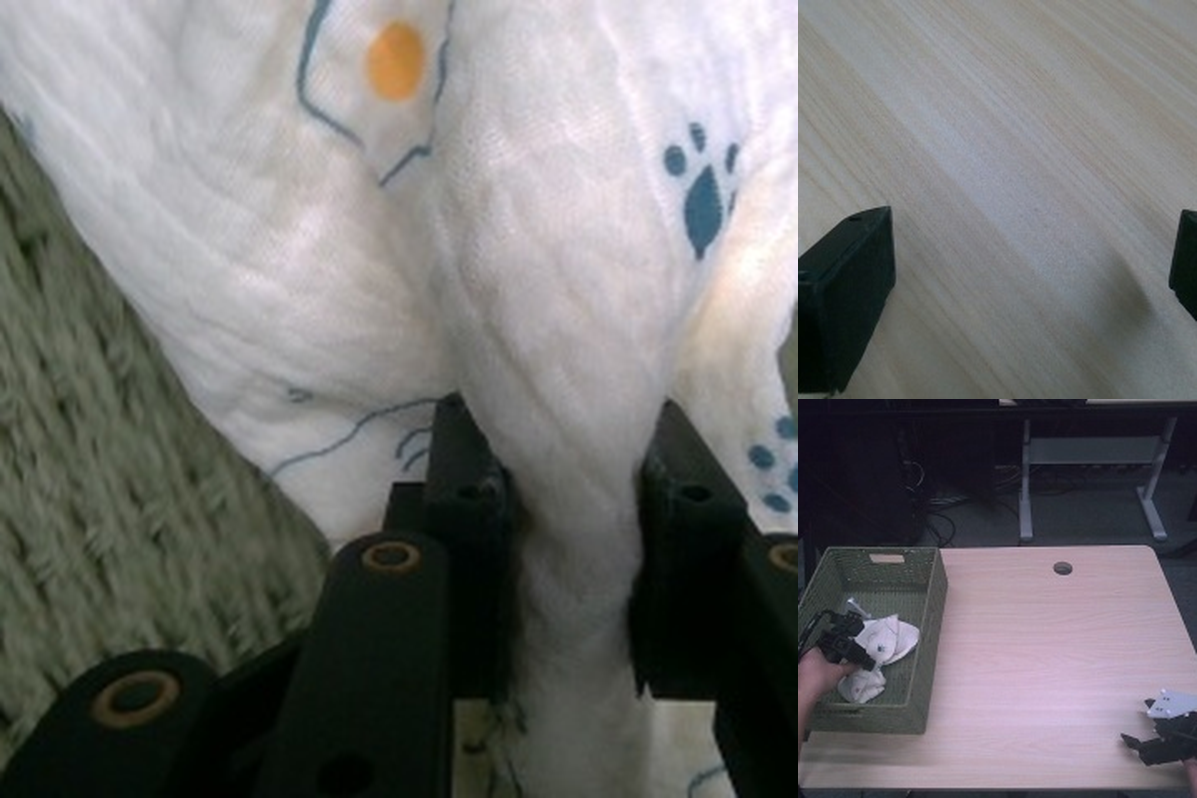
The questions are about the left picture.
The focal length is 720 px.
Prompt: What's the camera's distance to the point at (533, 586)? A rough figure will do.
Response: 8 centimetres

Prompt: What's the camera's distance to the white printed cloth seen at (516, 217)? A rough figure will do.
Response: 8 centimetres

Prompt: What's the camera's distance to the point at (613, 381)? A rough figure will do.
Response: 8 centimetres

Prompt: What's the camera's distance to the point at (174, 636)? A rough figure will do.
Response: 13 centimetres

Prompt: What's the camera's distance to the point at (221, 416)? A rough figure will do.
Response: 10 centimetres

Prompt: What's the camera's distance to the point at (616, 231)? A rough figure will do.
Response: 8 centimetres

Prompt: farther from camera: the point at (80, 573) than the point at (626, 623)?
Response: yes

